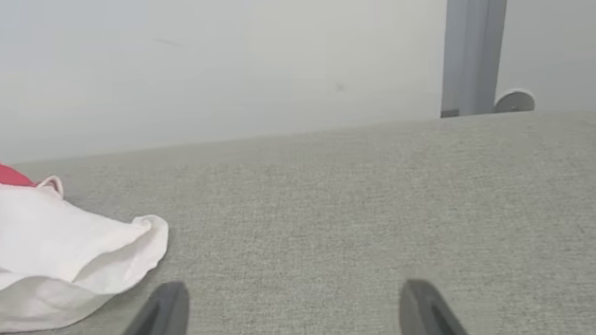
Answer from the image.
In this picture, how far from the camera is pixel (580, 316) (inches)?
8.4 in
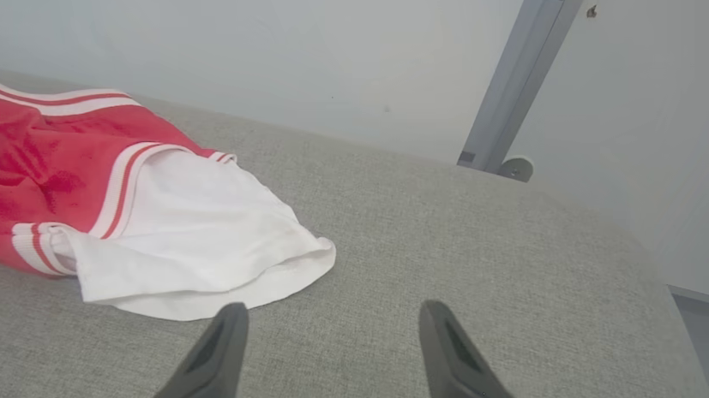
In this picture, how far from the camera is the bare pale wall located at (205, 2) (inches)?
16.2 in
